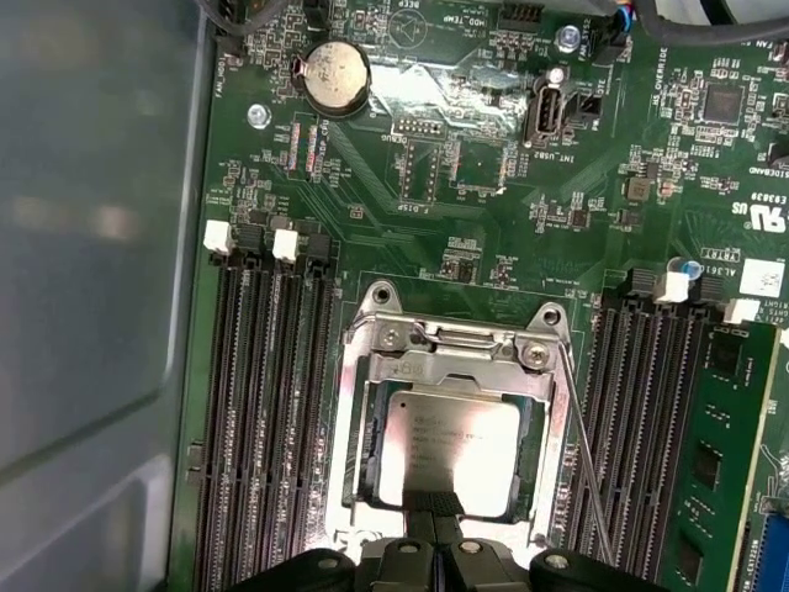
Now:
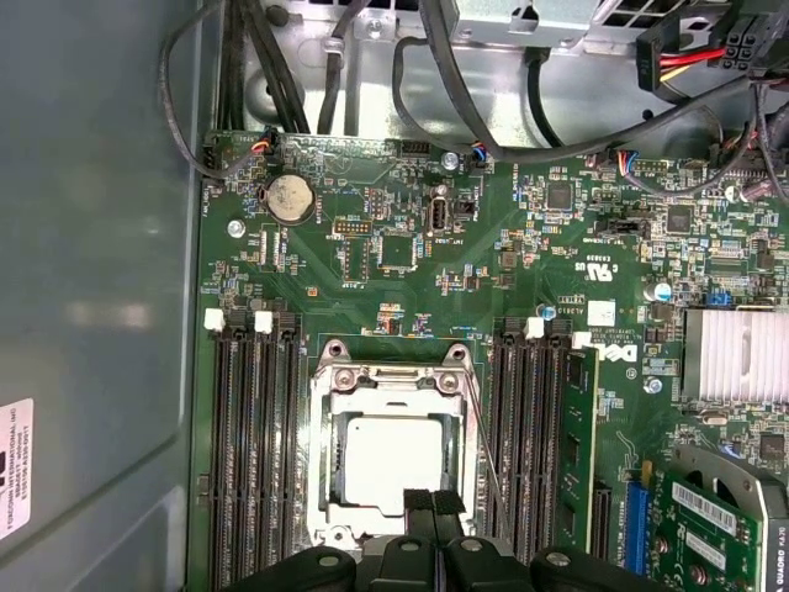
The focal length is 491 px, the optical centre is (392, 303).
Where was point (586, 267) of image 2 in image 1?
[748, 209]
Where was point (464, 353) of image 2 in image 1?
[559, 316]
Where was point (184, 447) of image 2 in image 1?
[172, 405]
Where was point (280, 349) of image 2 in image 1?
[307, 288]
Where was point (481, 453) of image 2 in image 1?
[567, 454]
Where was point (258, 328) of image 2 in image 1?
[278, 254]
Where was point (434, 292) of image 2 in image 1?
[526, 228]
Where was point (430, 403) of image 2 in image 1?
[507, 381]
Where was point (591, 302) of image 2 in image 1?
[748, 261]
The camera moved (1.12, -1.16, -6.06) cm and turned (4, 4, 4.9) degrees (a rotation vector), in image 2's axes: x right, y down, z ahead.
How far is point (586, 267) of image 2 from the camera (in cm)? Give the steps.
In image 1: (748, 209)
Lens distortion: small
Corrected for the turn = (748, 209) rotated by (-4, -4, -4.9) degrees = (687, 221)
Disparity in x = 687 − 586 = 101 px
Pixels from centre = 687 − 392 = 295 px
Depth = (focal length × move right − pixels from centre × move ahead) ÷ disparity = (491 × 1.12 − 295 × (-6.06)) ÷ 101 = (549.92 − (-1787.7)) ÷ 101 = 2337.62 ÷ 101 = 23.1 cm
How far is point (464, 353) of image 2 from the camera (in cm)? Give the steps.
In image 1: (559, 316)
Lens distortion: small
Corrected for the turn = (559, 316) rotated by (-4, -4, -4.9) degrees = (524, 337)
Disparity in x = 524 − 464 = 60 px
Pixels from centre = 524 − 392 = 132 px
Depth = (focal length × move right − pixels from centre × move ahead) ÷ disparity = (491 × 1.12 − 132 × (-6.06)) ÷ 60 = (549.92 − (-799.92)) ÷ 60 = 1349.84 ÷ 60 = 22.5 cm
